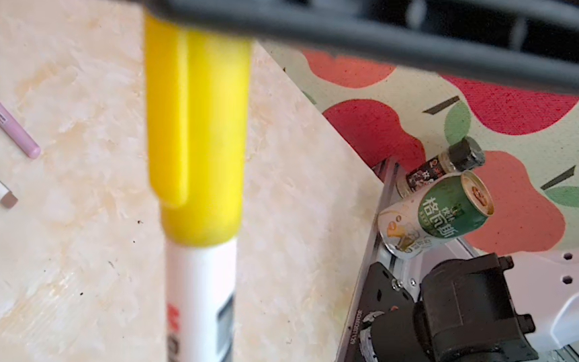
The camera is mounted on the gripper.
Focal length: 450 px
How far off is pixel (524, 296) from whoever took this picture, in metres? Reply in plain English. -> In this image, the depth of pixel (524, 296) is roughly 0.379 metres.
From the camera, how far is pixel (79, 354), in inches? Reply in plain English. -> The range from the camera to pixel (79, 354) is 10.7 inches.
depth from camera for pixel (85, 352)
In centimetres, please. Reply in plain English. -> From the viewpoint of this photo, pixel (85, 352) is 27.6 centimetres away.
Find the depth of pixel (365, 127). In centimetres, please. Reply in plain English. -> The estimated depth of pixel (365, 127) from the camera is 71.1 centimetres.
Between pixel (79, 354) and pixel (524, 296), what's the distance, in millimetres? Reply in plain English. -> The distance of pixel (79, 354) from pixel (524, 296) is about 329 millimetres.
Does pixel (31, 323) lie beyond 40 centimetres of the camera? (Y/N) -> N.
